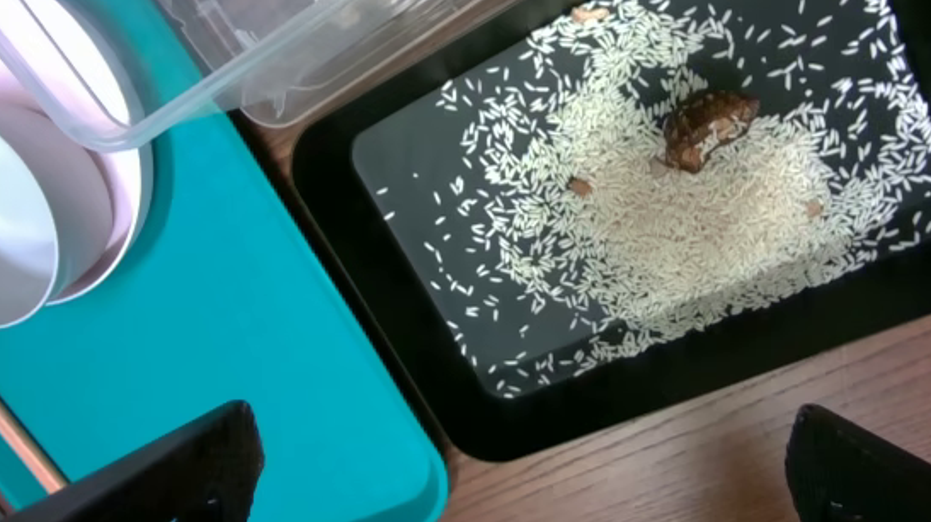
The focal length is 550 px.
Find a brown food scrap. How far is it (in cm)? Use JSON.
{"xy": [717, 113], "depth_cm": 22.7}
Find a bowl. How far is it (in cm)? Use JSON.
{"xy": [43, 192], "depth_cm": 25.0}
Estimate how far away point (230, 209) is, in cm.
30.0
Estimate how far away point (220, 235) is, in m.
0.306
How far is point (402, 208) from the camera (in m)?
0.285
